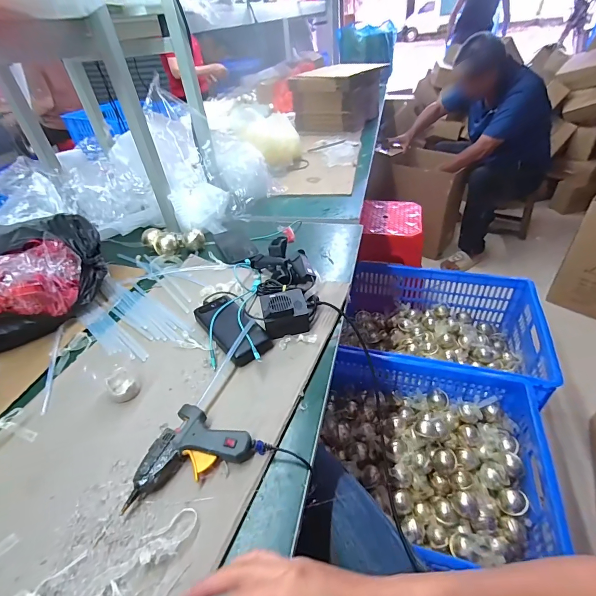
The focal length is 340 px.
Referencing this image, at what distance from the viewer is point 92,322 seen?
2.219 feet

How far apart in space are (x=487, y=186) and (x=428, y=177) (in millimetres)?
305

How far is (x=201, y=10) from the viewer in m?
0.91

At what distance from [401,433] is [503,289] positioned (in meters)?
0.73

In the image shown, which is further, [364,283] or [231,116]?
[231,116]

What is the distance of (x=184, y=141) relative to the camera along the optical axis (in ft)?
3.03

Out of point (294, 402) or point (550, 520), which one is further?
point (550, 520)

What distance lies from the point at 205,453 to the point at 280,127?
44.11 inches

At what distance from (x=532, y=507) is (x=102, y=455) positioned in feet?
2.96

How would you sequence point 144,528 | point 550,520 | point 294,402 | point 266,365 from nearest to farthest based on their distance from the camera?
point 144,528
point 294,402
point 266,365
point 550,520

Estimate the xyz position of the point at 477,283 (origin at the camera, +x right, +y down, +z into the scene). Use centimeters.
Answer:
(68.3, -5.7, 129.9)

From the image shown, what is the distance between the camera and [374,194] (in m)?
1.96

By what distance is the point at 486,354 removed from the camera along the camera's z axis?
121.2 centimetres

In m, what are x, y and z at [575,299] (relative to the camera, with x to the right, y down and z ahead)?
(1.298, 0.009, 1.593)

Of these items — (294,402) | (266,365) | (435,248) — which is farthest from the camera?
(435,248)

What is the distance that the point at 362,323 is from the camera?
4.735 feet

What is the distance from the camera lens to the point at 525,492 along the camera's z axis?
2.681 ft

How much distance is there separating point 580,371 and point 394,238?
916 millimetres

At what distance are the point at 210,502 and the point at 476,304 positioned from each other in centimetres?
126.0

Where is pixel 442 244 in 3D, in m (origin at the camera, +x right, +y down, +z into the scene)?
(0.890, -0.331, 2.092)

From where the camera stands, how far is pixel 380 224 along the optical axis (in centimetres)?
144.0

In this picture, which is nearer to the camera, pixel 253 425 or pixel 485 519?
pixel 253 425

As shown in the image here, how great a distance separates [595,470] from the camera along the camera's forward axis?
1093 mm
